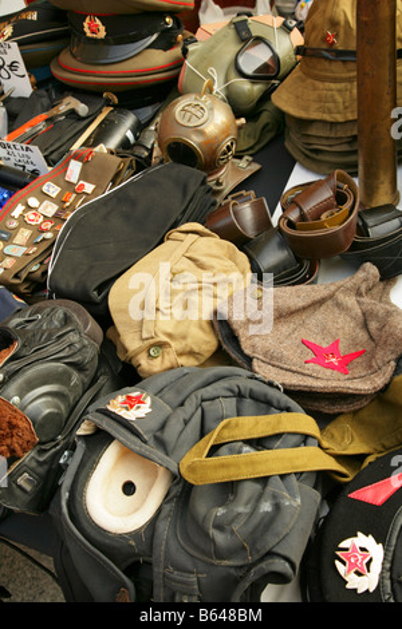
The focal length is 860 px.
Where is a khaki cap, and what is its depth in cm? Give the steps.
Location: (174, 300)
Edges: (130, 362), (219, 237)
Span in the image = √((219 - 130)² + (362 - 237)²) = 153 px
True span ≈ 18.7 cm
Depth = focal length × true span / span in the image = 860 × 18.7 / 153 = 105.1 cm
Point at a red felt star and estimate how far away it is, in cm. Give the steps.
Location: (331, 356)
Edges: (302, 341), (357, 357)
Span in the image = √((357 - 302)² + (357 - 341)²) = 57 px
True span ≈ 6.6 cm
Depth = focal length × true span / span in the image = 860 × 6.6 / 57 = 99.6 cm
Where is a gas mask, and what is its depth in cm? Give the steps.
Location: (240, 60)
Edges: (178, 82), (299, 34)
Span in the image = √((299 - 178)² + (82 - 34)²) = 130 px
True span ≈ 20.7 cm
Depth = focal length × true span / span in the image = 860 × 20.7 / 130 = 136.9 cm
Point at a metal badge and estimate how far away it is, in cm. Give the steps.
Location: (359, 562)
Edges: (359, 533), (361, 593)
Span in the image = √((361 - 359)² + (593 - 533)²) = 60 px
True span ≈ 5.8 cm
Depth = focal length × true span / span in the image = 860 × 5.8 / 60 = 83.1 cm
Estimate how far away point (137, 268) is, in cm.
107.5
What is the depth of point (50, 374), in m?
0.94
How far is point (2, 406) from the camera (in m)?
0.90
